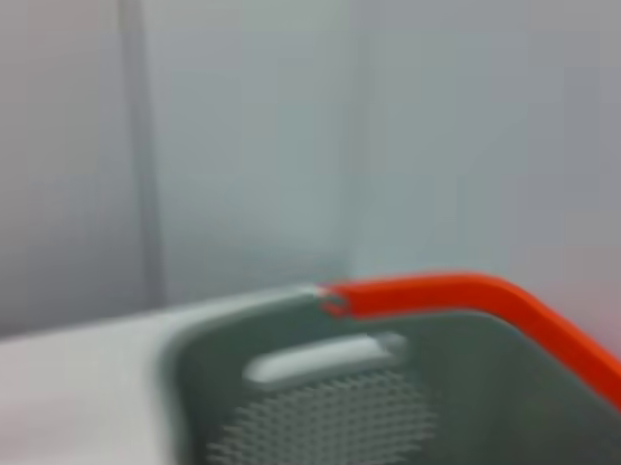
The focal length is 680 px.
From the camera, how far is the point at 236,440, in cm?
about 44.2cm
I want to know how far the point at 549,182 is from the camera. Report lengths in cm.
about 48.6cm
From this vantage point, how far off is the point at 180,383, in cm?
about 38.7cm
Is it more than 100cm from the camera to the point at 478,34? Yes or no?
no
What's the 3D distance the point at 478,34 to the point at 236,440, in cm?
about 35.1cm
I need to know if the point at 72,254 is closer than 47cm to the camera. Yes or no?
no
